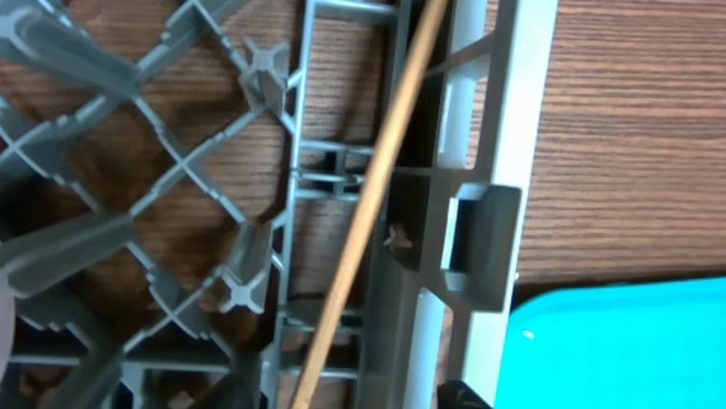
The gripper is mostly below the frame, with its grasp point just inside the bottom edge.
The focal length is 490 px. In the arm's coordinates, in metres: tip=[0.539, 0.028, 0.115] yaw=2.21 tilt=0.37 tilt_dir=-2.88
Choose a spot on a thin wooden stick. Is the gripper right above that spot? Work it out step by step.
Thin wooden stick: at (424, 41)
Spot straight below the gripper: (305, 278)
Error right in the picture ≈ 0.035 m
Error up in the picture ≈ 0.085 m
Picture right, in the arm's axes = (cos(yaw), sin(yaw)) = (cos(2.21), sin(2.21)) = (-0.597, 0.803)
Picture up, in the arm's axes = (-sin(yaw), cos(yaw)) = (-0.803, -0.597)
Move = error right × picture right + error up × picture up = 0.035 × (-0.597, 0.803) + 0.085 × (-0.803, -0.597) = (-0.089, -0.023) m
Goal = tip + move = (0.539, 0.028) + (-0.089, -0.023) = (0.450, 0.005) m
Length of the move = √((-0.089)² + (-0.023)²) = 0.092 m
Lined up (within 0.02 m)? 0.092 ≥ 0.02, so no
